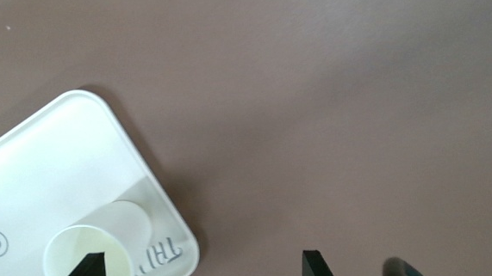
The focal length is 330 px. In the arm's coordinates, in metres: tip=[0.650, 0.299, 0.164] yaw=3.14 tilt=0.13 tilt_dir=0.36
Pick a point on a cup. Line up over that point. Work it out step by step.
Cup: pixel (117, 266)
Going straight down, the gripper lands at: (234, 169)
Offset right in the picture ≈ -0.084 m
Offset up in the picture ≈ -0.056 m
Picture right, in the arm's axes = (cos(yaw), sin(yaw)) = (cos(3.14), sin(3.14)) = (-1.000, 0.002)
Picture up, in the arm's axes = (-sin(yaw), cos(yaw)) = (-0.002, -1.000)
Move = offset right * picture right + offset up * picture up = -0.084 * (-1.000, 0.002) + (-0.056) * (-0.002, -1.000) = (0.084, 0.056) m
Target = tip + move = (0.650, 0.299) + (0.084, 0.056) = (0.734, 0.355) m
Distance to move = sqrt(0.084^2 + 0.056^2) = 0.101 m
Already lined up (within 0.02 m)? 0.101 >= 0.02, so no
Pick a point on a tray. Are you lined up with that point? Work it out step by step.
Tray: pixel (43, 169)
Going straight down, the gripper lands at: (234, 169)
Offset right in the picture ≈ -0.195 m
Offset up in the picture ≈ -0.001 m
Picture right, in the arm's axes = (cos(yaw), sin(yaw)) = (cos(3.14), sin(3.14)) = (-1.000, 0.002)
Picture up, in the arm's axes = (-sin(yaw), cos(yaw)) = (-0.002, -1.000)
Move = offset right * picture right + offset up * picture up = -0.195 * (-1.000, 0.002) + (-0.001) * (-0.002, -1.000) = (0.195, 0.001) m
Target = tip + move = (0.650, 0.299) + (0.195, 0.001) = (0.845, 0.300) m
Distance to move = sqrt(0.195^2 + 0.001^2) = 0.195 m
Lined up (within 0.02 m)? 0.195 >= 0.02, so no
